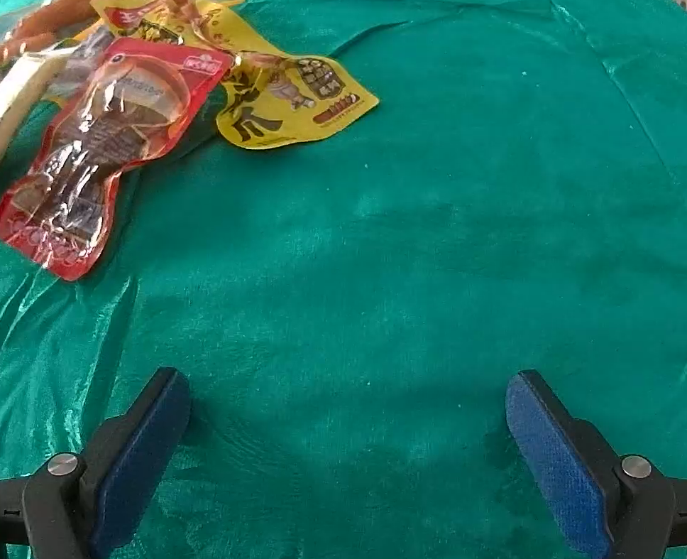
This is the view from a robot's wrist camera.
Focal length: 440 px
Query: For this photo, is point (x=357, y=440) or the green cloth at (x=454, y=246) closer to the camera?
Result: point (x=357, y=440)
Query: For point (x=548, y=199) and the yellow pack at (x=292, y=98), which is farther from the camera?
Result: yellow pack at (x=292, y=98)
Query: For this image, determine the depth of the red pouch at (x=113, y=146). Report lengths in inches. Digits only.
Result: 6.3
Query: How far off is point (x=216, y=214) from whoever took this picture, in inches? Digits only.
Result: 6.2
